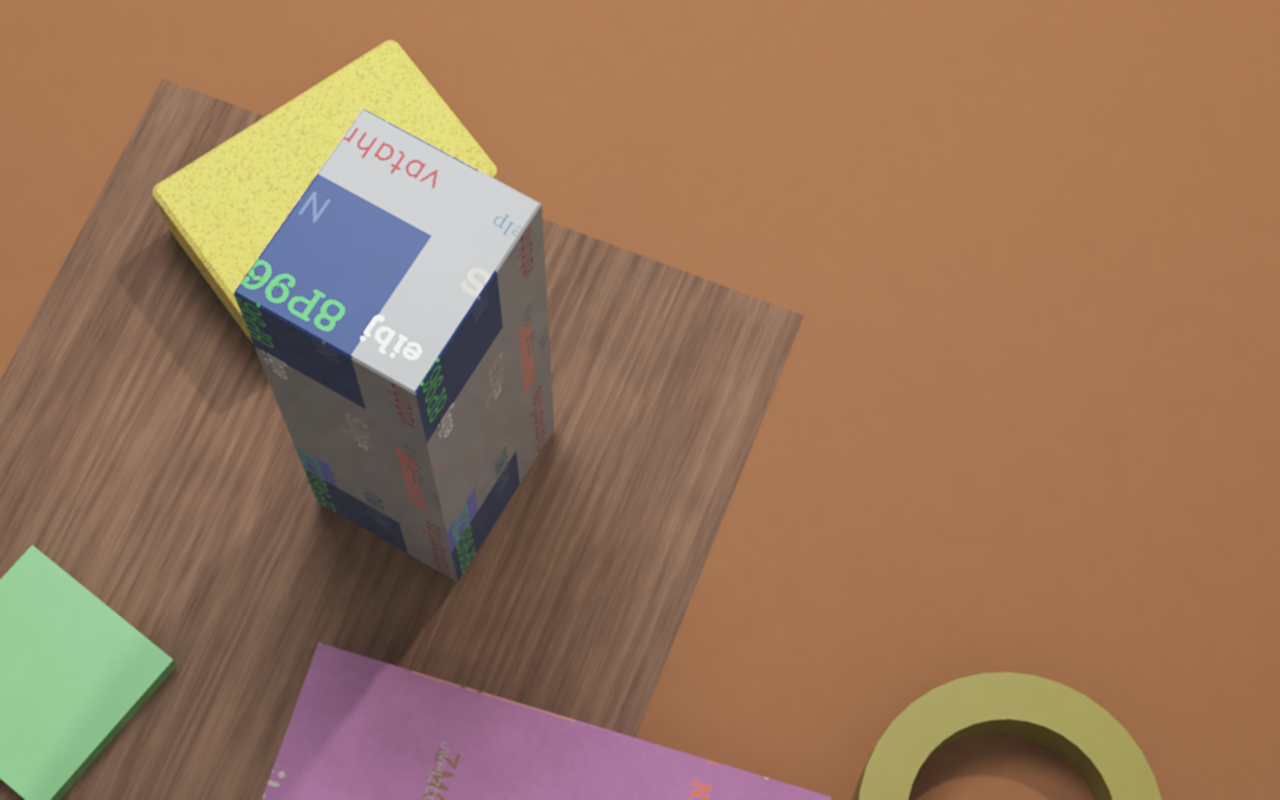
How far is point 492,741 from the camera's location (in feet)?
2.595

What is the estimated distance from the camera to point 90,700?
801 mm

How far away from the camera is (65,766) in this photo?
2.600 ft

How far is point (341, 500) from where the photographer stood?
81.3cm

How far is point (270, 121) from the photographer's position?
85.1 centimetres

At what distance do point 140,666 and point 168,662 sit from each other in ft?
0.034

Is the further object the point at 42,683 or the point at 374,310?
the point at 42,683

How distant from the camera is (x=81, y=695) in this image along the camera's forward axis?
2.630ft

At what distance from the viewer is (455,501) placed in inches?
29.68

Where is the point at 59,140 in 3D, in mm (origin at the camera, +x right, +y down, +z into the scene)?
(-239, -107, 891)

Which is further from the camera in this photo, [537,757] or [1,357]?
[1,357]

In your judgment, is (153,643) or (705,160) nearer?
(153,643)

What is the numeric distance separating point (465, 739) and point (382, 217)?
0.741 ft

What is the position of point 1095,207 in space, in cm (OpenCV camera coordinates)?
(18.7, -7.9, 88.9)

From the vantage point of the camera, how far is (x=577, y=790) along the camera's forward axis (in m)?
0.785

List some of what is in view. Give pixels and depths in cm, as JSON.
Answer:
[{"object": "box", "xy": [407, 340], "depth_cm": 64.0}]

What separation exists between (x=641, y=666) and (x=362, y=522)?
0.392 ft

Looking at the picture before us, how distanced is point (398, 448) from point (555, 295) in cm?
18.5
